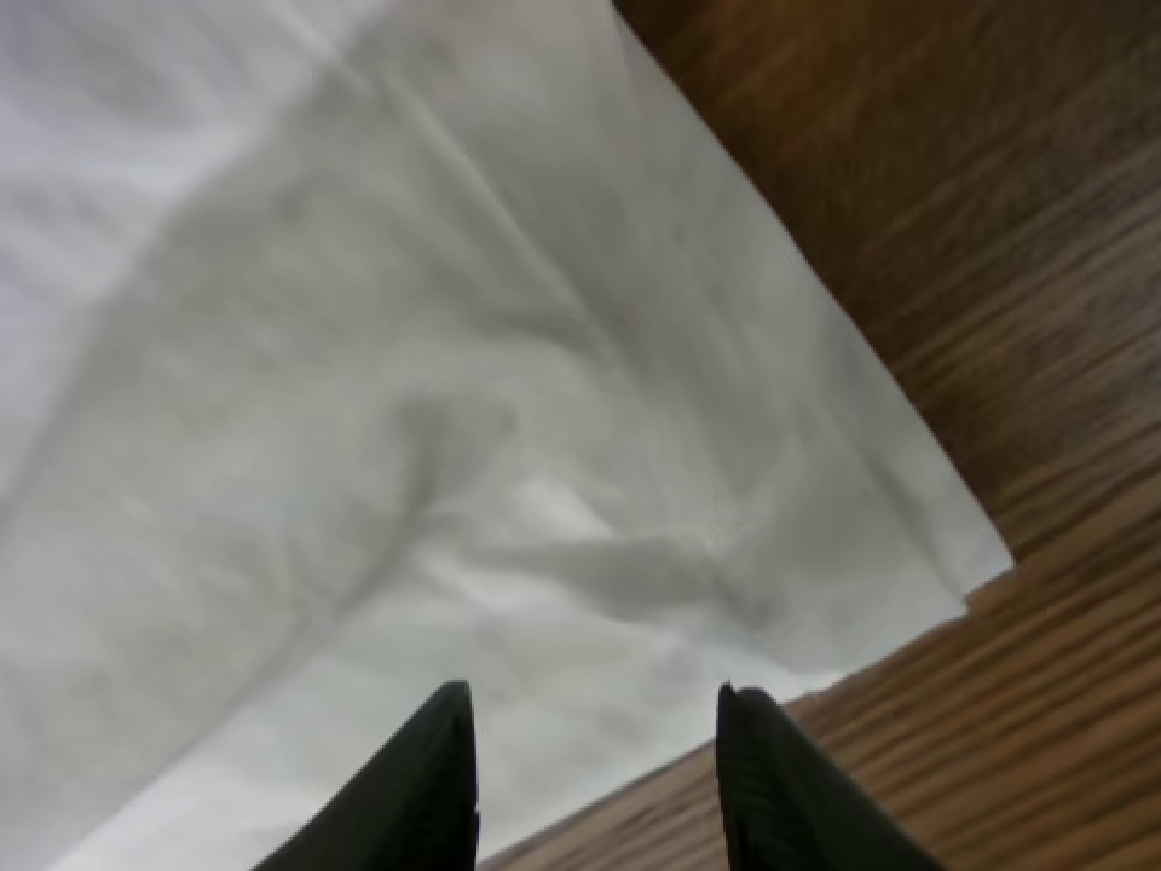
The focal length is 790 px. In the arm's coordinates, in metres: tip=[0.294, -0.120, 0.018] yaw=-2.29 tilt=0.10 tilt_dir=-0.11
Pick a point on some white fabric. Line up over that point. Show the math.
White fabric: pixel (376, 397)
Going straight down, the gripper lands at: (625, 591)
Gap right in the image ≈ -0.036 m
Gap up in the image ≈ 0.031 m
Image right, in the arm's axes = (cos(yaw), sin(yaw)) = (cos(-2.29), sin(-2.29)) = (-0.659, -0.752)
Image up, in the arm's axes = (-sin(yaw), cos(yaw)) = (0.752, -0.659)
Move = gap right × image right + gap up × image up = -0.036 × (-0.659, -0.752) + 0.031 × (0.752, -0.659) = (0.047, 0.007) m
Goal = tip + move = (0.294, -0.120) + (0.047, 0.007) = (0.341, -0.113) m
Distance to move = √(0.047² + 0.007²) = 0.048 m
Already lined up (within 0.02 m)? 0.048 ≥ 0.02, so no
